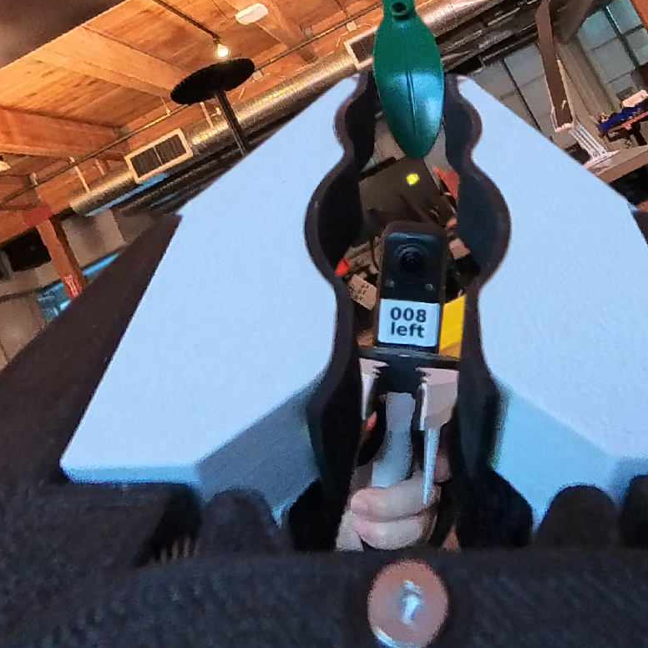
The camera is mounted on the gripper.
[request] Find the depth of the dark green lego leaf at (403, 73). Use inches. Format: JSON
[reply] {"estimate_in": 5.3}
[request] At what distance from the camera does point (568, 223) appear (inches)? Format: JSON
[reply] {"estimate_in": 3.5}
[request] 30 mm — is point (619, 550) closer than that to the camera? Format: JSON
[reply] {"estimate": false}
